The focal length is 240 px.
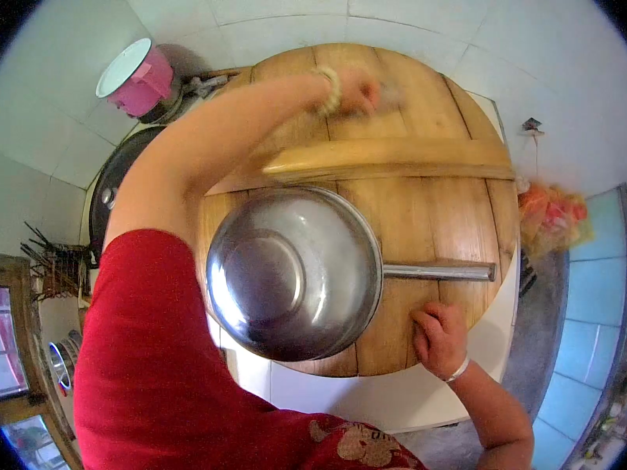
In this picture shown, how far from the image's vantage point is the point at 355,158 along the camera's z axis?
28.8 cm

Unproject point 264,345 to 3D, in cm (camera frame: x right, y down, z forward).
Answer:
(-5.2, 11.4, 22.8)

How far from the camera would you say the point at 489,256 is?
0.32 meters

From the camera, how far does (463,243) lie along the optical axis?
32.0 centimetres

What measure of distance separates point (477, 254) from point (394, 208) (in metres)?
0.16

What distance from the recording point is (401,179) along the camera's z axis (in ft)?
1.10

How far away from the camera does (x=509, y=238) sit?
31.3cm

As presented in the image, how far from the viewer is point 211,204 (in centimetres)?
34.3

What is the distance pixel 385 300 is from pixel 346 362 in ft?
0.35

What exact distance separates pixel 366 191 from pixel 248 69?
350mm

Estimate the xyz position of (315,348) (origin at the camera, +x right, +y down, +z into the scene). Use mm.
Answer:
(2, 118, 231)

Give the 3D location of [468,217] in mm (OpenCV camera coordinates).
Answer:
(245, -29, 324)

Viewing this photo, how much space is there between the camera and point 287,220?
8.92 inches

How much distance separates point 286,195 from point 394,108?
9.54 inches

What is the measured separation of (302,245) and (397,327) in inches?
7.87

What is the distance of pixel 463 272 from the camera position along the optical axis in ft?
0.93

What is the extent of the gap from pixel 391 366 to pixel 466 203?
0.28 metres

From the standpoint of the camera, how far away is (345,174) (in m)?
0.33
